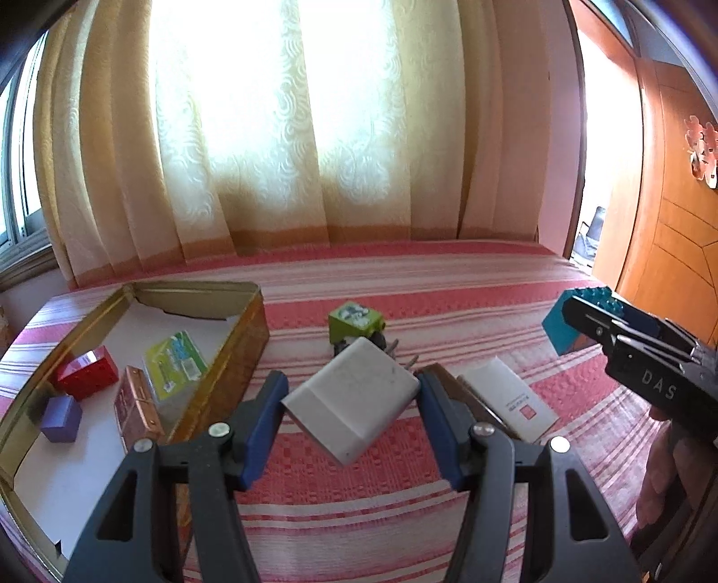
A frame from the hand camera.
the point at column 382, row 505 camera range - 12.5 centimeters
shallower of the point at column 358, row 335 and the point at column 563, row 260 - The point at column 358, row 335
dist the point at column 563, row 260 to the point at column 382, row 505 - 61.3 centimeters
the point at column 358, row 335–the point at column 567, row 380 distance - 20.9 centimeters
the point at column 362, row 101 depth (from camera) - 33.0 centimeters
